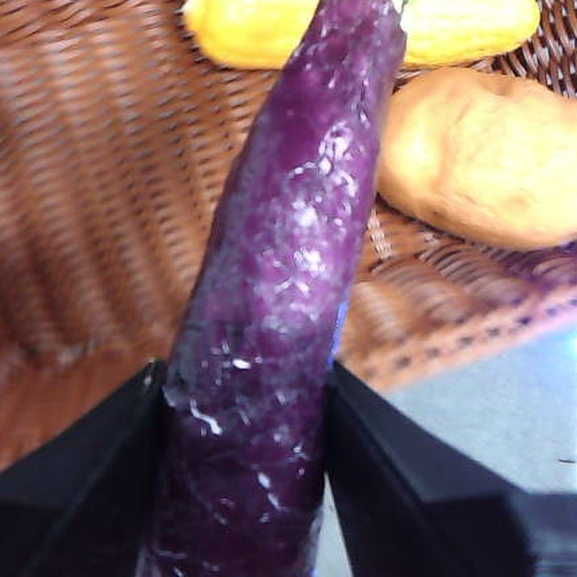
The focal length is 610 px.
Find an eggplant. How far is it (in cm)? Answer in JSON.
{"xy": [240, 468], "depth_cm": 10.2}
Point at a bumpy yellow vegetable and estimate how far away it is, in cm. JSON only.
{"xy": [250, 6], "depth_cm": 22.9}
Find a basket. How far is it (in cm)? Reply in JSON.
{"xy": [26, 134], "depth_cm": 25.7}
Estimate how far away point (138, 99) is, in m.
0.259
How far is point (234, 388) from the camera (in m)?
0.102
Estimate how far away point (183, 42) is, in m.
0.259
